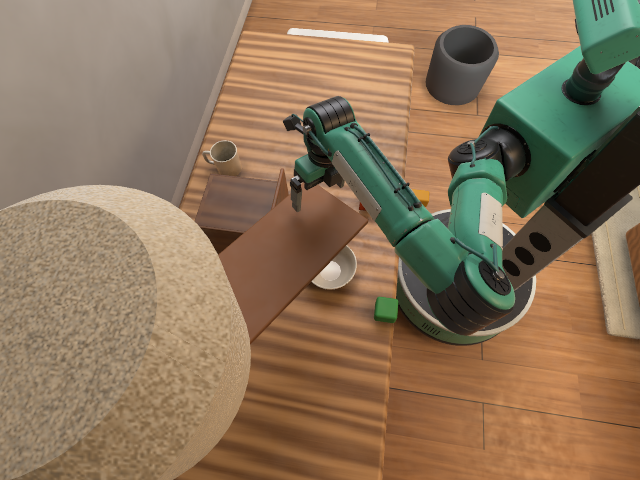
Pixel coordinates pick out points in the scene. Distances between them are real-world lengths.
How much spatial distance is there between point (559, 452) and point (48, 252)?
1.923 m

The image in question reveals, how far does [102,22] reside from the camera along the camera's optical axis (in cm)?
137.8

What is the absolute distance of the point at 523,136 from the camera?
84.1 cm

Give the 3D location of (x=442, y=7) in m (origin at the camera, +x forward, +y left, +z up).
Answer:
(2.802, -0.872, 1.655)

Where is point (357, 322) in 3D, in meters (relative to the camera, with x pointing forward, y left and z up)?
(1.103, -0.105, -0.231)

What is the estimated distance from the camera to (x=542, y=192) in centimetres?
88.8

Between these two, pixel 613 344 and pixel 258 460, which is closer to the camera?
pixel 258 460

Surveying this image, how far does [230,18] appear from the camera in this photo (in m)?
2.524

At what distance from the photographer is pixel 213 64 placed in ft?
7.724

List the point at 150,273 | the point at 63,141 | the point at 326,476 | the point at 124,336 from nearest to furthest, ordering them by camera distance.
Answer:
the point at 124,336 → the point at 150,273 → the point at 326,476 → the point at 63,141

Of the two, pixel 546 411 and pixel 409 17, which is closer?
pixel 546 411

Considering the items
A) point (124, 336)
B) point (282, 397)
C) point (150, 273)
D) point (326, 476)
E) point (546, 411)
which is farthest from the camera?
point (546, 411)

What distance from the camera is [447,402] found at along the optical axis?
1.688 meters

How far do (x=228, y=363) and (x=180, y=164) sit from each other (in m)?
1.855

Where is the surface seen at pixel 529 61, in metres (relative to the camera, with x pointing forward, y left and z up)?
(2.551, -1.357, 1.157)

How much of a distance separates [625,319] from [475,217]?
163.0cm

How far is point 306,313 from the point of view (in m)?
1.117

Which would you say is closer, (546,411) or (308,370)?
(308,370)

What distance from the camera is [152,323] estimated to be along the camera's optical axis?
38.3cm

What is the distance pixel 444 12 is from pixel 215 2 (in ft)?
5.196

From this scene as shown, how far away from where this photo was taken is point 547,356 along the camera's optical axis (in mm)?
1759

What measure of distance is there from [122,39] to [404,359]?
5.721ft

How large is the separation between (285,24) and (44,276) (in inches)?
111.17
